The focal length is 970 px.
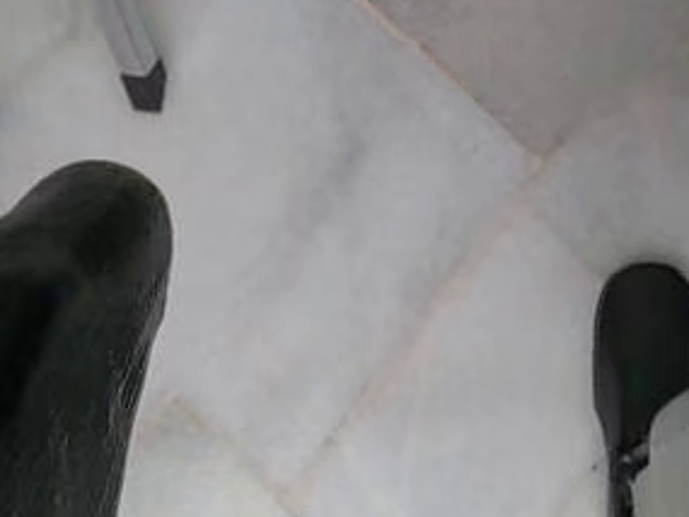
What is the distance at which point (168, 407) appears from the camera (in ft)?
2.226

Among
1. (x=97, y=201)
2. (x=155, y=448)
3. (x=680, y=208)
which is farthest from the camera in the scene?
(x=155, y=448)

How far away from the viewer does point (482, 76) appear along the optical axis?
0.620 metres

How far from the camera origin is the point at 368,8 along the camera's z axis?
2.084 feet

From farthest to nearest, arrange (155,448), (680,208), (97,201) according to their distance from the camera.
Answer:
(155,448), (680,208), (97,201)

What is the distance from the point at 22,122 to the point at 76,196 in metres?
0.641

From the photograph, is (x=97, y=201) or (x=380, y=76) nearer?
(x=97, y=201)

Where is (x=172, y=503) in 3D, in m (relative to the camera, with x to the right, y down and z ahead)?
(-0.113, 0.163, 0.681)

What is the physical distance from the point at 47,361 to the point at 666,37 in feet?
1.930

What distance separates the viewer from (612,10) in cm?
60.1

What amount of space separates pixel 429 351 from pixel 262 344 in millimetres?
112

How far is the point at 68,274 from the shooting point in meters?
0.078

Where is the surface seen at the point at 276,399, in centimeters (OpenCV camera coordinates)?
(-4.2, 9.2, 66.0)

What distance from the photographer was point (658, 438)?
37.5cm

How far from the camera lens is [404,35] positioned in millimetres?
630

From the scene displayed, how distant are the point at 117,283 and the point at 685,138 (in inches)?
22.26

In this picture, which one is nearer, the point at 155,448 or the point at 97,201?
the point at 97,201

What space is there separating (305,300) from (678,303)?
0.239m

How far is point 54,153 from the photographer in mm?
689

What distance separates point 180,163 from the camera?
0.669 meters

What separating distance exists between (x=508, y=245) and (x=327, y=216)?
0.397 feet

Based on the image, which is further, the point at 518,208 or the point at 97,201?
the point at 518,208

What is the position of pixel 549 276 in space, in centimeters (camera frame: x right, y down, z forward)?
(13.3, 1.1, 61.6)
